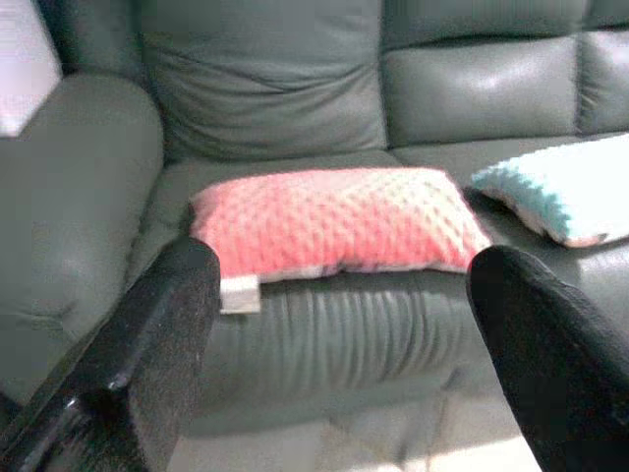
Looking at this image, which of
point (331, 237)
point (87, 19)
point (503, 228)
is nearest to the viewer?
point (331, 237)

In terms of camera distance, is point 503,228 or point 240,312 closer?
point 240,312

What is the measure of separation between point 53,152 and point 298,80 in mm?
501

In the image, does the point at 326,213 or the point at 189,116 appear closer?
the point at 326,213

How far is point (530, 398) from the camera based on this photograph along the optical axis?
75 mm

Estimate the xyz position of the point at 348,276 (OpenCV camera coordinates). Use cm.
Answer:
(4.3, 5.6, 55.9)

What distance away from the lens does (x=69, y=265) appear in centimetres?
45.6

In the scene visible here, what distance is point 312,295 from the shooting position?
544 millimetres

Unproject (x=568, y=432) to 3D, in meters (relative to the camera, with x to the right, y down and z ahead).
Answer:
(0.041, 0.032, 0.064)

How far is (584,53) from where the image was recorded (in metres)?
1.018

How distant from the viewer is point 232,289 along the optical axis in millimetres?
494

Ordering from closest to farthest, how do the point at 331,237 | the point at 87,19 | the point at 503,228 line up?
the point at 331,237 → the point at 503,228 → the point at 87,19

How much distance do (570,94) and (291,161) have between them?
75.2cm

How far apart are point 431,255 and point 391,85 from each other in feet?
1.927

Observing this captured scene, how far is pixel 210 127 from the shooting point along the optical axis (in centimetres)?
85.6

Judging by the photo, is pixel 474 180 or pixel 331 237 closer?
pixel 331 237

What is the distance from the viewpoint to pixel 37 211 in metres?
0.478

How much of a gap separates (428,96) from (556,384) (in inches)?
38.76

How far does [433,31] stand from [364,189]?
1.962 feet

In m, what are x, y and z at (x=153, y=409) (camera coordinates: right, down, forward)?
(-0.026, 0.028, 0.063)

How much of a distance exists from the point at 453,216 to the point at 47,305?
19.91 inches

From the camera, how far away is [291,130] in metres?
0.885

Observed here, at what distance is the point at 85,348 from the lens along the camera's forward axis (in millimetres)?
60
